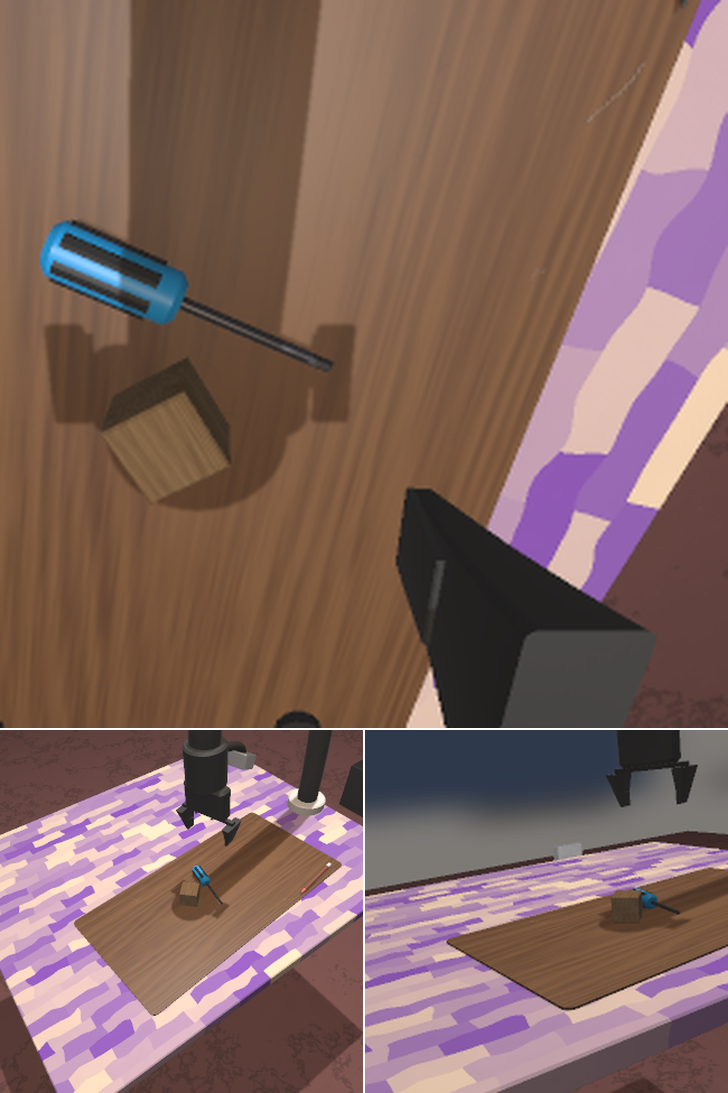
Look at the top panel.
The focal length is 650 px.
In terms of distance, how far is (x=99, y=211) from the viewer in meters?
0.218

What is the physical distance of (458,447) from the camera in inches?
11.40

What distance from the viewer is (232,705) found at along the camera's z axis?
32.2 cm

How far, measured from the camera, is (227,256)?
0.235 meters

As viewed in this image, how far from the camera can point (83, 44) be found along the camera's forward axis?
0.198 metres

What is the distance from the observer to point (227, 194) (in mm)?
227
